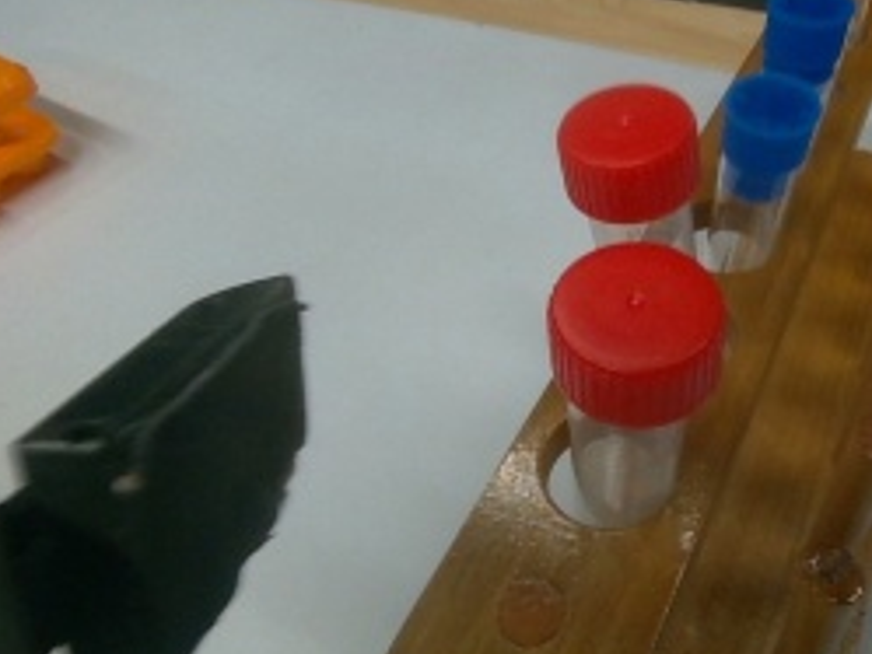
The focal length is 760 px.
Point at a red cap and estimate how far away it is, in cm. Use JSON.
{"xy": [639, 316], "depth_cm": 8.4}
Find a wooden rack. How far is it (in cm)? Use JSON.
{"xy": [506, 627], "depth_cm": 10.9}
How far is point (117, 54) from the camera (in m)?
0.433
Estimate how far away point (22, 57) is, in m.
0.443
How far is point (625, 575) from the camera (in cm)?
11.2
